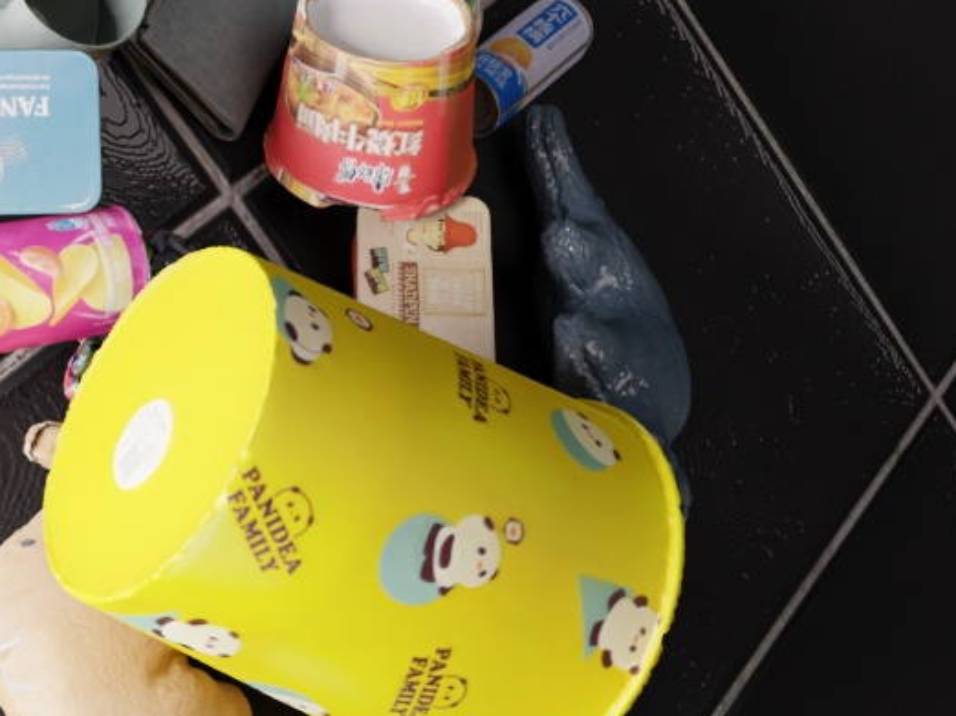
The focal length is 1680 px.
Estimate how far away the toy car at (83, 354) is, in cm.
97.0
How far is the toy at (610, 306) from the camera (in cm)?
112.7
